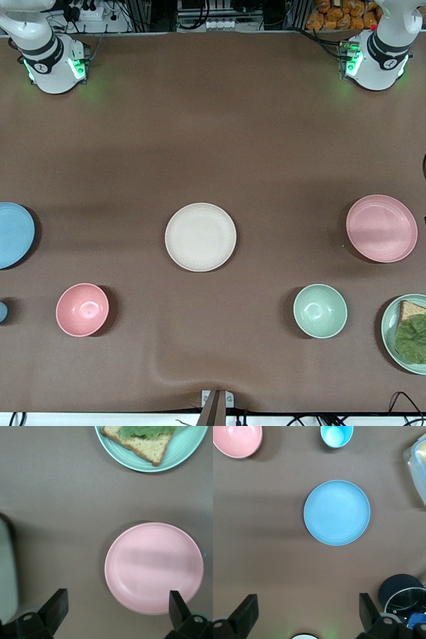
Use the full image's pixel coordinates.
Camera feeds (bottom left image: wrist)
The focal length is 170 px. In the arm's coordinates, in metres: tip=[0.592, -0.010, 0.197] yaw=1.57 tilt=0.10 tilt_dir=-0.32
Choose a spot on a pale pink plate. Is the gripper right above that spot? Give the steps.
Pale pink plate: pixel (153, 567)
Where the gripper would land: (127, 546)
Offset right in the image ≈ 0.055 m
Offset up in the image ≈ -0.048 m
Image right, in the arm's axes = (cos(yaw), sin(yaw)) = (cos(1.57), sin(1.57)) = (0.001, 1.000)
Image up, in the arm's axes = (-sin(yaw), cos(yaw)) = (-1.000, 0.001)
Move = offset right × image right + offset up × image up = 0.055 × (0.001, 1.000) + (-0.048) × (-1.000, 0.001) = (0.048, 0.055) m
Target = tip + move = (0.592, -0.010) + (0.048, 0.055) = (0.640, 0.045) m
Distance to move = √(0.048² + 0.055²) = 0.073 m
Lined up (within 0.02 m)? 0.073 ≥ 0.02, so no
